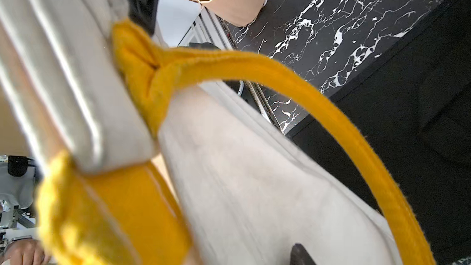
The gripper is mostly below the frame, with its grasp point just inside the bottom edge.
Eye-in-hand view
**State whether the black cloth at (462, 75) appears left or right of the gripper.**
To grasp the black cloth at (462, 75), the jaws have to slide right.

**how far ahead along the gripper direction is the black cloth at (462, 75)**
Projected onto the approach axis, the distance from the fingertips to the black cloth at (462, 75) comes to 21.4 cm.

